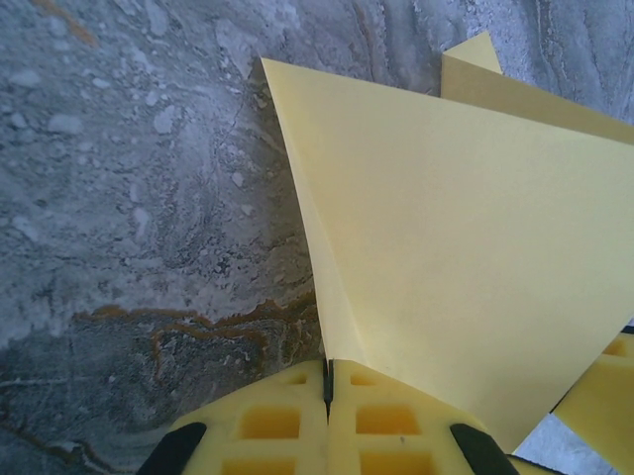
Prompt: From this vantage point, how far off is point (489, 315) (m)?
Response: approximately 0.104 metres

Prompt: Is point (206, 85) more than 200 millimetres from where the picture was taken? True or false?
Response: false

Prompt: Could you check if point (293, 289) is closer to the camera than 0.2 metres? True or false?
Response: true

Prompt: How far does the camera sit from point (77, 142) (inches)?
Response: approximately 2.5 inches

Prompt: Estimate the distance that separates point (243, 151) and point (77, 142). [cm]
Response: approximately 3.0 centimetres

